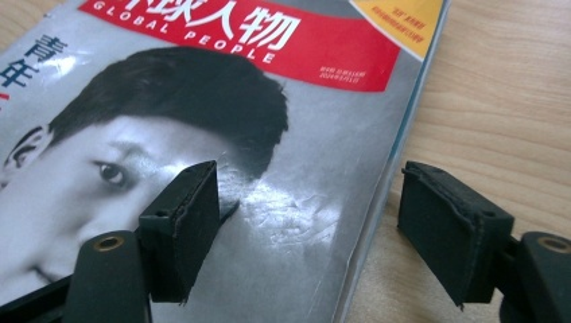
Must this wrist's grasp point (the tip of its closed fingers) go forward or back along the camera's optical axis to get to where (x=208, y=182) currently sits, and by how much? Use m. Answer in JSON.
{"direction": "back", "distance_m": 0.030}

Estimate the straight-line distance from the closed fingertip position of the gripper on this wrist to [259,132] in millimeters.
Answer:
30

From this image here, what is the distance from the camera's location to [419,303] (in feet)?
0.307

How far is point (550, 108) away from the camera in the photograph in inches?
4.94

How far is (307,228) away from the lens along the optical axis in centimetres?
10.5

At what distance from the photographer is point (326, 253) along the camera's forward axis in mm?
102

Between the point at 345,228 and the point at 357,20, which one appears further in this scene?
the point at 357,20

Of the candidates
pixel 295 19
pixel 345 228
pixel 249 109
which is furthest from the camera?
pixel 295 19

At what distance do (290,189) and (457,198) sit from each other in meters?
0.058

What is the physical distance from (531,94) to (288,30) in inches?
4.69

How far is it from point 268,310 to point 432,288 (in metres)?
0.054

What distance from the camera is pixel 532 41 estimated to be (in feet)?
0.478

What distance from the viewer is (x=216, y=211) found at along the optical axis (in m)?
0.089

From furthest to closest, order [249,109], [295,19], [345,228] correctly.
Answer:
[295,19]
[249,109]
[345,228]

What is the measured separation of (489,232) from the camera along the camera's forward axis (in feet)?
0.199

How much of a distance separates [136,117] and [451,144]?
13.7cm

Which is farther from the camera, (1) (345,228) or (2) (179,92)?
(2) (179,92)

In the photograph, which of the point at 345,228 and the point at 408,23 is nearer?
the point at 345,228

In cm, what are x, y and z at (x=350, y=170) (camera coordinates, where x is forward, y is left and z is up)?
(11.6, -2.6, -0.4)

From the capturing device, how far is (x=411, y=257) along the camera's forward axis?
101mm

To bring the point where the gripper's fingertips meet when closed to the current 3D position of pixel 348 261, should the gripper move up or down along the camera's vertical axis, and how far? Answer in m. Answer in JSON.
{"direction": "down", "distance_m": 0.028}

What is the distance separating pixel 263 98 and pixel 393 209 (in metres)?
0.074

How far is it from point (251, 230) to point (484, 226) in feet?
0.226

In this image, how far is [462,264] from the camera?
6.5 centimetres

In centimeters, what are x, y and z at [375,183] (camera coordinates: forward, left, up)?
(11.2, -3.5, -0.9)

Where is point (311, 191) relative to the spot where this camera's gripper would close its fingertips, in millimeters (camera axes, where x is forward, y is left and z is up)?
(-1, -1, -5)

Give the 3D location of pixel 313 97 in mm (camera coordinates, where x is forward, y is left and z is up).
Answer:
(135, -13, 29)
